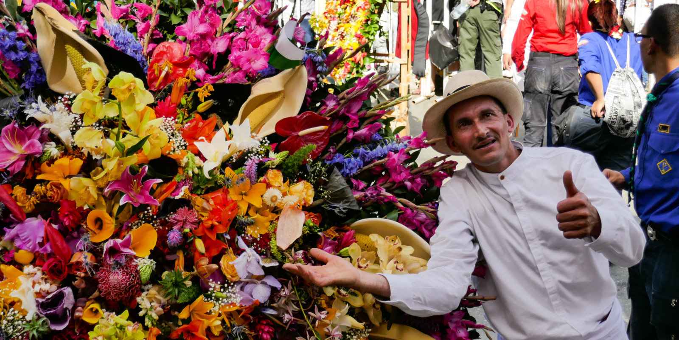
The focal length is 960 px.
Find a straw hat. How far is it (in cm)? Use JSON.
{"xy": [467, 92], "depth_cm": 248.0}
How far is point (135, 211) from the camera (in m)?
2.179
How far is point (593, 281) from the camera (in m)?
2.455
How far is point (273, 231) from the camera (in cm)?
222.5
